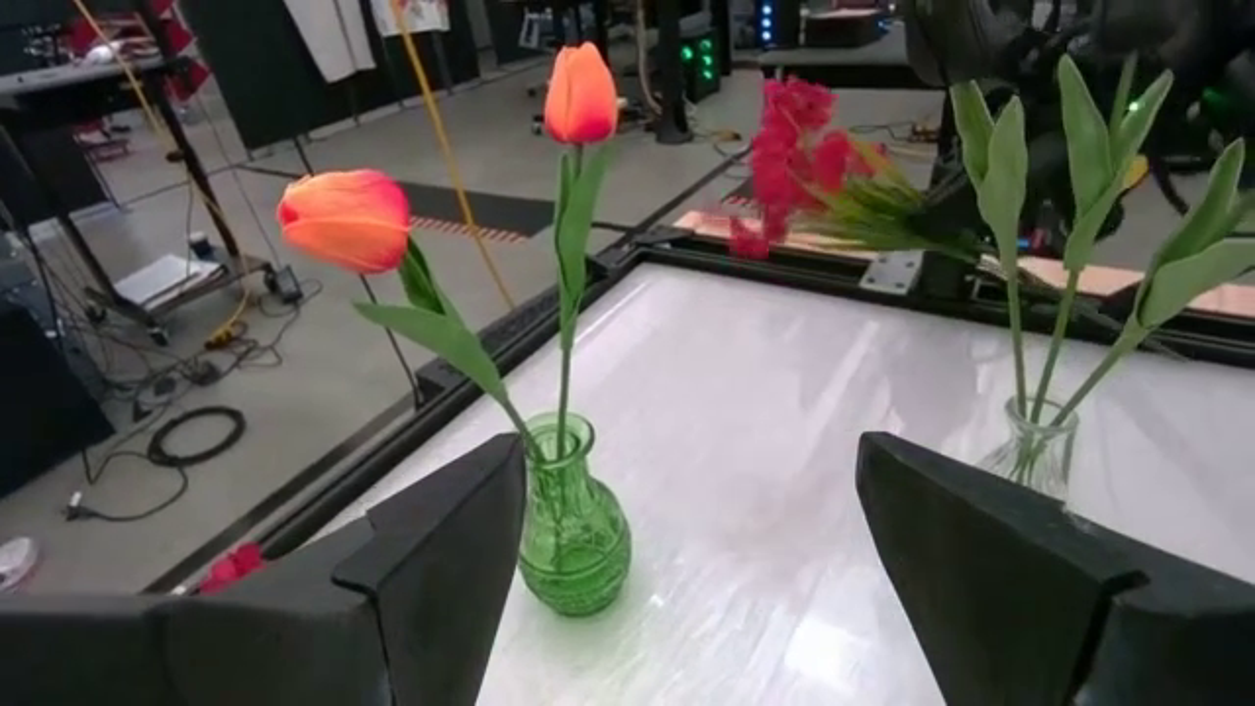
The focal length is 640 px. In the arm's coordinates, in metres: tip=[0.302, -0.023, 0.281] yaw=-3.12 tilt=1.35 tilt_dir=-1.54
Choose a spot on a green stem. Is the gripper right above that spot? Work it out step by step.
Green stem: at (1073, 275)
Where the gripper would land: below the image
Offset right in the image ≈ 0.231 m
Offset up in the image ≈ 0.238 m
Image right, in the arm's axes = (cos(yaw), sin(yaw)) = (cos(-3.12), sin(-3.12)) = (-1.000, -0.022)
Image up, in the arm's axes = (-sin(yaw), cos(yaw)) = (0.022, -1.000)
Move = offset right · image right + offset up · image up = 0.231 · (-1.000, -0.022) + 0.238 · (0.022, -1.000) = (-0.226, -0.243) m
Target = tip + move = (0.302, -0.023) + (-0.226, -0.243) = (0.076, -0.266) m
Length of the move = √((-0.226)² + (-0.243)²) = 0.332 m
Lined up (within 0.02 m)? 0.332 ≥ 0.02, so no
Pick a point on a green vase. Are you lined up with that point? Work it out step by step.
Green vase: at (577, 536)
Where the gripper would land: below the image
Offset right in the image ≈ -0.054 m
Offset up in the image ≈ 0.180 m
Image right, in the arm's axes = (cos(yaw), sin(yaw)) = (cos(-3.12), sin(-3.12)) = (-1.000, -0.022)
Image up, in the arm's axes = (-sin(yaw), cos(yaw)) = (0.022, -1.000)
Move = offset right · image right + offset up · image up = -0.054 · (-1.000, -0.022) + 0.180 · (0.022, -1.000) = (0.058, -0.179) m
Target = tip + move = (0.302, -0.023) + (0.058, -0.179) = (0.360, -0.202) m
Length of the move = √(0.058² + (-0.179)²) = 0.188 m
Lined up (within 0.02 m)? 0.188 ≥ 0.02, so no
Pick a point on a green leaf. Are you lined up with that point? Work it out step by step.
Green leaf: at (424, 326)
Where the gripper would land: below the image
Offset right in the image ≈ -0.097 m
Offset up in the image ≈ 0.143 m
Image right, in the arm's axes = (cos(yaw), sin(yaw)) = (cos(-3.12), sin(-3.12)) = (-1.000, -0.022)
Image up, in the arm's axes = (-sin(yaw), cos(yaw)) = (0.022, -1.000)
Move = offset right · image right + offset up · image up = -0.097 · (-1.000, -0.022) + 0.143 · (0.022, -1.000) = (0.100, -0.141) m
Target = tip + move = (0.302, -0.023) + (0.100, -0.141) = (0.402, -0.164) m
Length of the move = √(0.100² + (-0.141)²) = 0.173 m
Lined up (within 0.02 m)? 0.173 ≥ 0.02, so no
